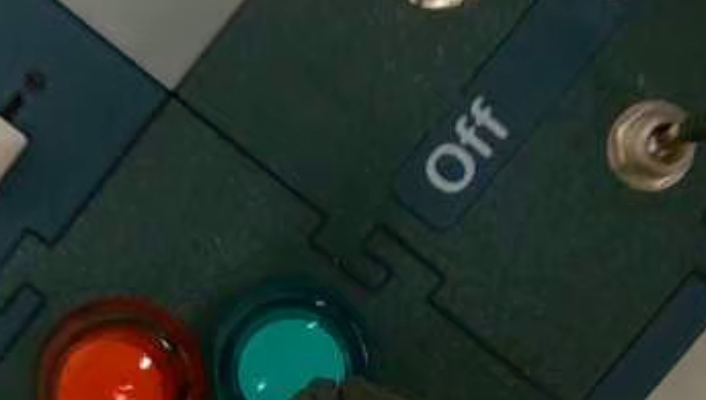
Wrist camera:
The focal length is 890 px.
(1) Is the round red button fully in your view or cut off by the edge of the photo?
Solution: Cut off by the edge
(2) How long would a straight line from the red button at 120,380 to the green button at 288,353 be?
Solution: roughly 3.2 centimeters
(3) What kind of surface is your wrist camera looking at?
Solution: A dark control panel
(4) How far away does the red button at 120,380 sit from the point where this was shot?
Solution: roughly 16.0 centimeters
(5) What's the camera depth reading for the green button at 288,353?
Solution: roughly 16.3 centimeters
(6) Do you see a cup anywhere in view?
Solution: No
